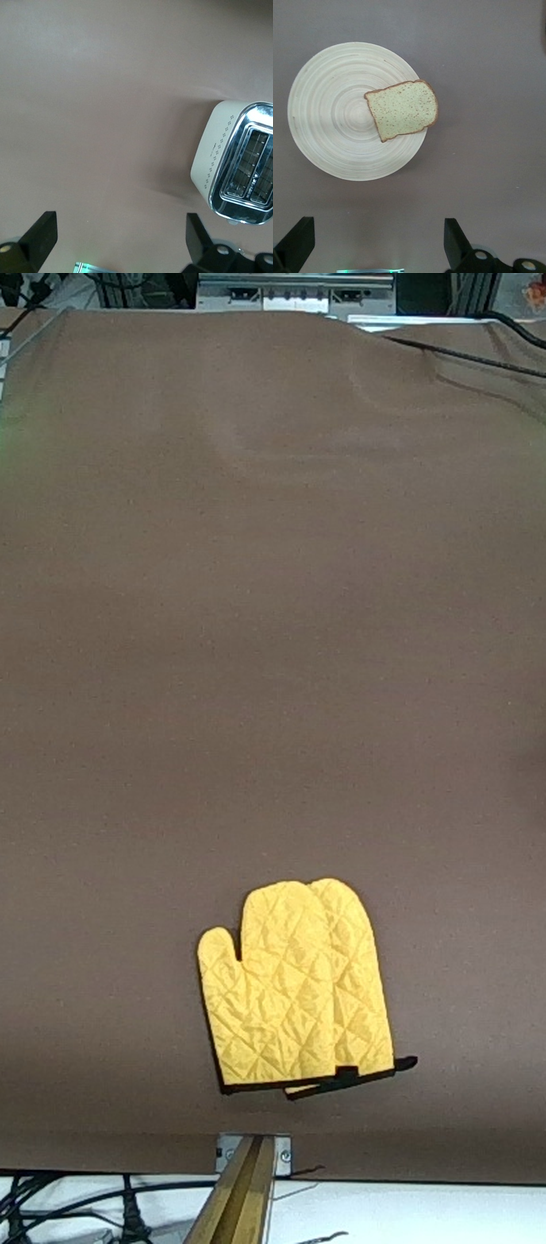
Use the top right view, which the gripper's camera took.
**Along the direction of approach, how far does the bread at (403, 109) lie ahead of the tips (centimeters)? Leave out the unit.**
31.4

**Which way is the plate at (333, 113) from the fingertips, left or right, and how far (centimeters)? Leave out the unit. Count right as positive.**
-12.8

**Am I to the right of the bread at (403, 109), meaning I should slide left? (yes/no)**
no

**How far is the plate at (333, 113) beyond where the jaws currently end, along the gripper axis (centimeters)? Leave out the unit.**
33.9

